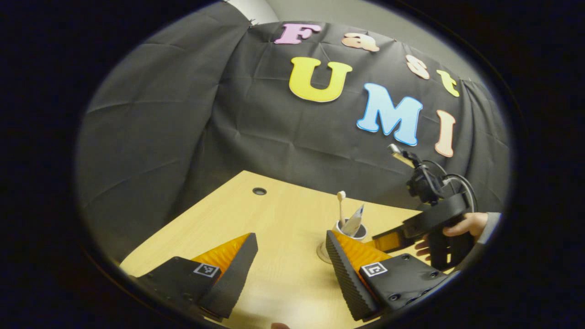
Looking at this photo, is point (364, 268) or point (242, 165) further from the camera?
point (242, 165)

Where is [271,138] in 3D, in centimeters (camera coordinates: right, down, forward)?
(-13.2, -19.6, 86.2)

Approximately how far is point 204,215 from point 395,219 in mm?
868

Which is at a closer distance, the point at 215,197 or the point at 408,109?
the point at 215,197

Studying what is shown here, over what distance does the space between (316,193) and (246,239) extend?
659mm

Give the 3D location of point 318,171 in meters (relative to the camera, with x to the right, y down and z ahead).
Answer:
(0.150, 0.027, 0.875)

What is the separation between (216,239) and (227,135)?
2.557 ft

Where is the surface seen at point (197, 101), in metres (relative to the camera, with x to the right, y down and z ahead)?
(-0.603, -0.468, 0.686)

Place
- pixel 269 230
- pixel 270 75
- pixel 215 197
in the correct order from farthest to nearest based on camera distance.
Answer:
pixel 270 75
pixel 215 197
pixel 269 230

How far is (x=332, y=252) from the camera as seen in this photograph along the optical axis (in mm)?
113

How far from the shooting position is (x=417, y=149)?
71.6 cm

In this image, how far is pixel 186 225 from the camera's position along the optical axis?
299 mm

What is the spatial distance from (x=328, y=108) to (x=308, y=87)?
7.96 inches

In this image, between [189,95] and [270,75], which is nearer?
[189,95]

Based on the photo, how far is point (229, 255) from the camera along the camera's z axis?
0.09 metres

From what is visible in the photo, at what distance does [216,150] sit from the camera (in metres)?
0.92

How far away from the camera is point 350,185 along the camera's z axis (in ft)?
2.84

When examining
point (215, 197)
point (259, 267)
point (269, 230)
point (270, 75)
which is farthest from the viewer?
point (270, 75)

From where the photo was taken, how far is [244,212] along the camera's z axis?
1.475 feet

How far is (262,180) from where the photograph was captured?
757mm

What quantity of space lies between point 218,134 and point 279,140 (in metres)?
0.44

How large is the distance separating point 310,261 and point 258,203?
1.030 ft

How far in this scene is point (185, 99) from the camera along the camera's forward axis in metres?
0.58
